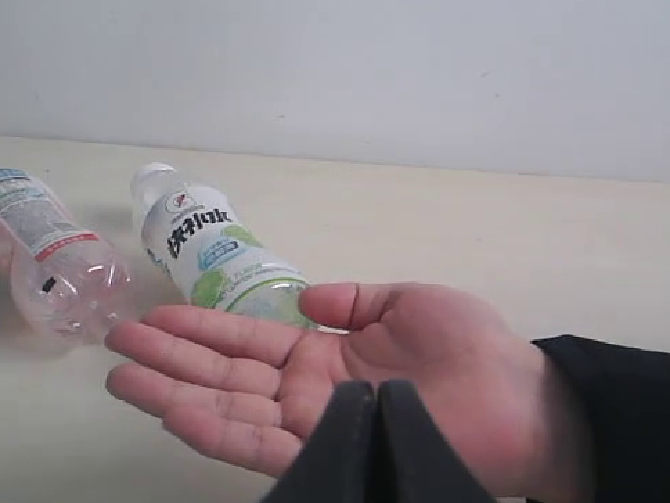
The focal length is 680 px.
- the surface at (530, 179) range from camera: 656 mm.
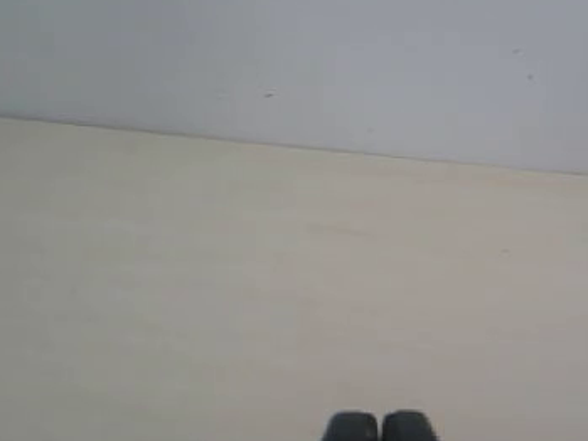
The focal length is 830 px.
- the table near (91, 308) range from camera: 484 mm.
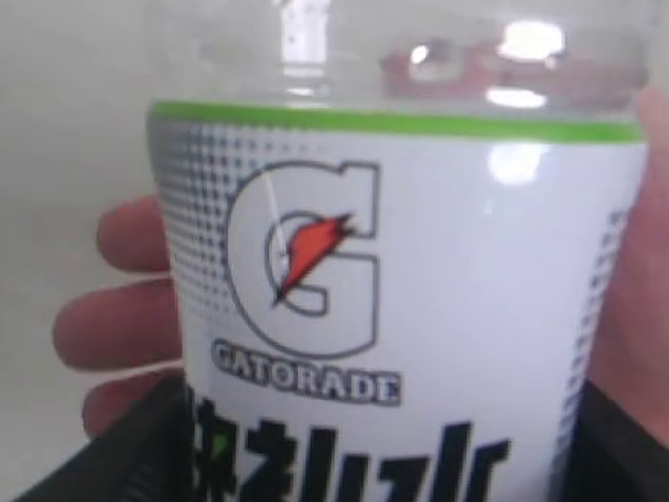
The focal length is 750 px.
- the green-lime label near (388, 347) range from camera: 81 mm.
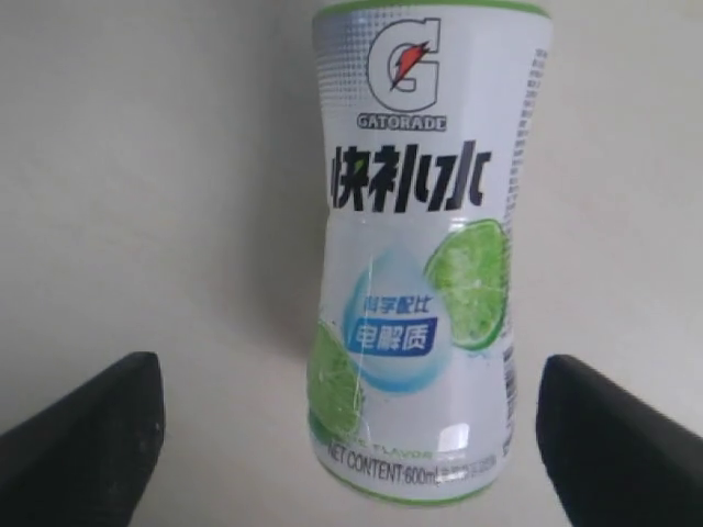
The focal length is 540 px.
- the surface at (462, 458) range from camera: 154 mm.
